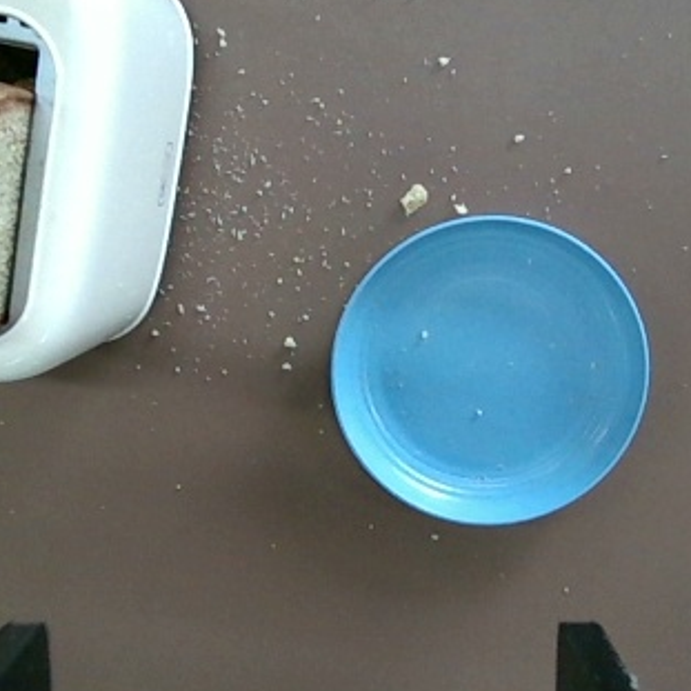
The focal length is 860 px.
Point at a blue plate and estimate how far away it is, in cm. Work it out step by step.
Position in the image: (489, 345)
Opposite edges: (332, 369), (647, 369)
Span in the image = 647 - 332 = 315 px
Actual span ≈ 19.6 cm
Distance = focal length × actual span / span in the image = 860 × 19.6 / 315 = 53.5 cm
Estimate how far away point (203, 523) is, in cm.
58.4
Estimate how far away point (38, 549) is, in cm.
59.0
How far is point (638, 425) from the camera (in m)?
0.533
